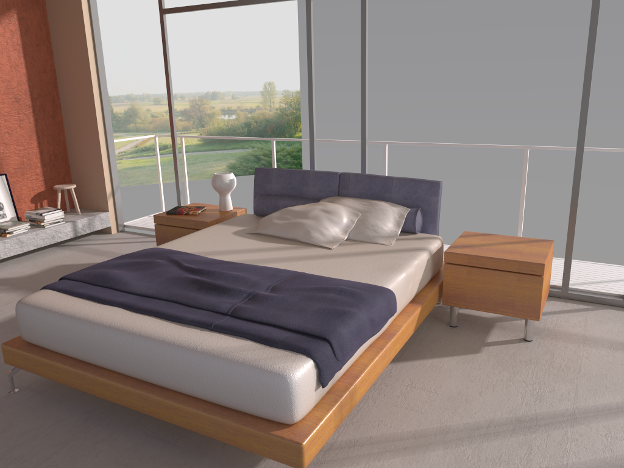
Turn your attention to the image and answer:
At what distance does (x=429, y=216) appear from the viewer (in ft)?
13.4

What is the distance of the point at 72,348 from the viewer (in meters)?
2.79

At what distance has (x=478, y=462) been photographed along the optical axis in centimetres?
246

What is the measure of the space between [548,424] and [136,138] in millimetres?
5541

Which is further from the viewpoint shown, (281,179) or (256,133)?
(256,133)

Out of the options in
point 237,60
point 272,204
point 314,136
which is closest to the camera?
point 272,204

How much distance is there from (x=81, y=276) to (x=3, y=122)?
11.3 feet

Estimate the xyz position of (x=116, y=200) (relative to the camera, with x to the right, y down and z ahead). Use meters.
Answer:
(-2.32, -0.40, 6.39)

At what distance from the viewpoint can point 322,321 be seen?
8.33 feet

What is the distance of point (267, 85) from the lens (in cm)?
2373

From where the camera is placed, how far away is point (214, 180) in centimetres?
483

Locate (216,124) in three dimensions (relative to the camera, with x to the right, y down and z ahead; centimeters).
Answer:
(-411, -474, 2331)

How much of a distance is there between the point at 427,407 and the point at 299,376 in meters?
1.00

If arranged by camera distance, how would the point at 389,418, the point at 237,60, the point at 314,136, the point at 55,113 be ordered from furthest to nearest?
the point at 237,60
the point at 55,113
the point at 314,136
the point at 389,418

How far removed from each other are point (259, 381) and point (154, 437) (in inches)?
33.0

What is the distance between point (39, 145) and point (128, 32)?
17.1 m

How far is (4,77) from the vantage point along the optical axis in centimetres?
568

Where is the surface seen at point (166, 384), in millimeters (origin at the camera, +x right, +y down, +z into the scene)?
(-677, 700, 2507)

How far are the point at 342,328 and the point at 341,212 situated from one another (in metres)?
1.61

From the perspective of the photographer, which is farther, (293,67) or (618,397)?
(293,67)

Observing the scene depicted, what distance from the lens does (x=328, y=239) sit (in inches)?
151

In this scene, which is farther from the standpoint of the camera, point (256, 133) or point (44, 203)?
point (256, 133)

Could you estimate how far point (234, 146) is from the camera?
939 inches
